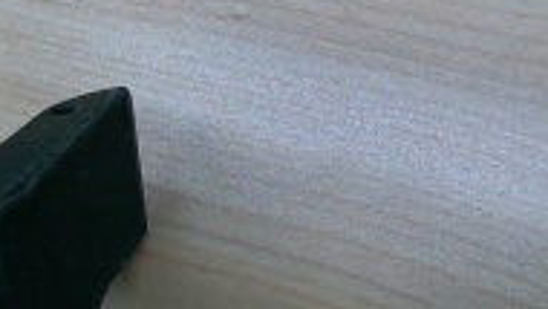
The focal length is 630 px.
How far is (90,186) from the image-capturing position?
7.8 centimetres

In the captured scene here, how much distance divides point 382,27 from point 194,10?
0.04 m

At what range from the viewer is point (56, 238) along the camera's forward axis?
0.237ft

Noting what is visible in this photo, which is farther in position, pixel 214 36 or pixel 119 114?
pixel 214 36

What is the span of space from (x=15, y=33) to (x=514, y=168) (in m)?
0.09

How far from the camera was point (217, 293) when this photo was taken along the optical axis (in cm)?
9.9

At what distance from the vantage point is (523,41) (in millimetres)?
109

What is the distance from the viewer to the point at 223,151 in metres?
0.11

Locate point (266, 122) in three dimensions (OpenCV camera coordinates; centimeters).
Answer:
(-0.1, -0.6, 10.9)

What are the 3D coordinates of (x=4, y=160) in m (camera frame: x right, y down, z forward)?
(-0.029, 0.000, 0.072)

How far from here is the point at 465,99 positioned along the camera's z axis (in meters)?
0.11

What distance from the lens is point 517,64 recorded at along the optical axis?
0.11 meters

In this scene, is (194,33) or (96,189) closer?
(96,189)

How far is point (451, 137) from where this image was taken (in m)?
0.10

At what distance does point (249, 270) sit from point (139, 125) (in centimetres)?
3.2

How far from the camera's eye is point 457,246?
97mm

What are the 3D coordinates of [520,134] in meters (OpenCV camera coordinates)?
(0.042, -0.003, 0.103)

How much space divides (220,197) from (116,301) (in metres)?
0.02

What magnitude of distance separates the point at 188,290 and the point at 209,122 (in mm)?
28

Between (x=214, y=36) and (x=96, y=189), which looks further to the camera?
(x=214, y=36)
